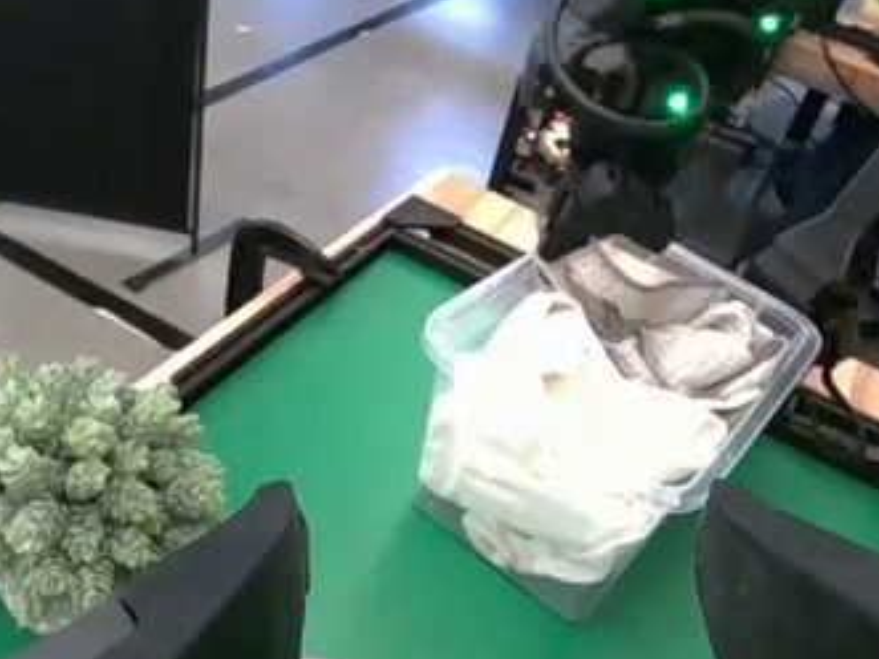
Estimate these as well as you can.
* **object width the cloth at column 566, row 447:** 146 mm.
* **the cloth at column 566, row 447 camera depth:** 489 mm.
